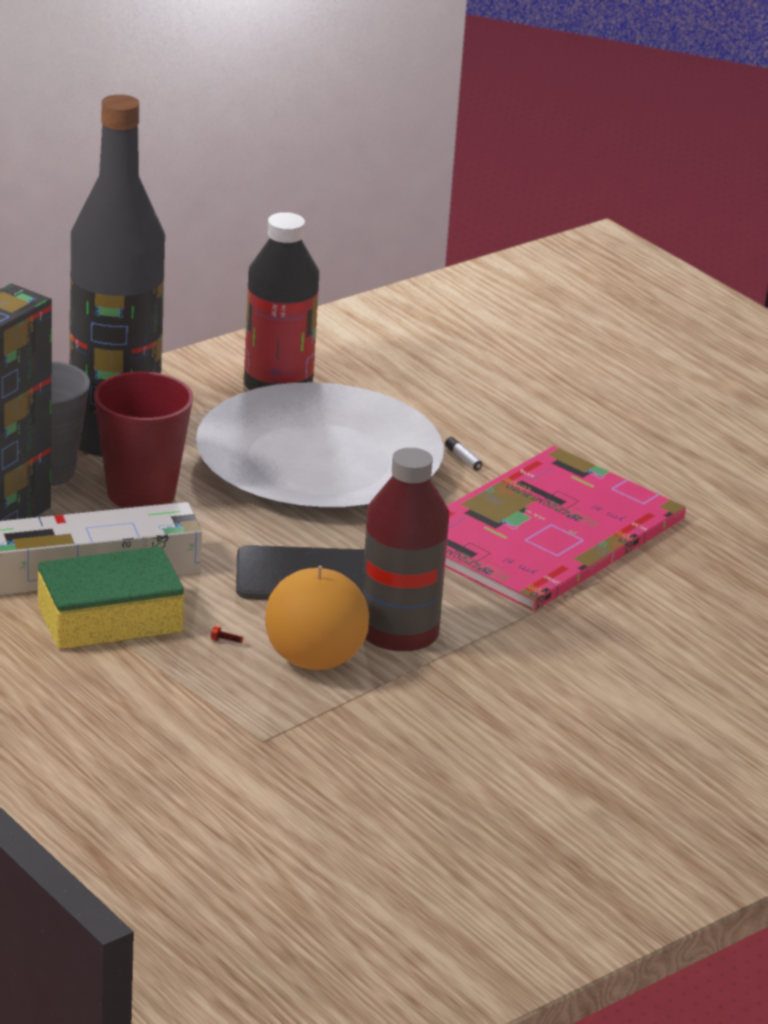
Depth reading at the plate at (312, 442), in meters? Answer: It's roughly 2.55 m from the lens.
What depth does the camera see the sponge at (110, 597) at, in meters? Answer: Approximately 2.26 m.
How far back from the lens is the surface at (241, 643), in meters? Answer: Roughly 2.28 m.
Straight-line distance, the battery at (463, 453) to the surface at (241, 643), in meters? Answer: roughly 0.34 m
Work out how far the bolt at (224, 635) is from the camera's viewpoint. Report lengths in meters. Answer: Somewhere near 2.28 m.
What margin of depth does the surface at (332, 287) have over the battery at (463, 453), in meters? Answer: Roughly 0.59 m farther from the camera.
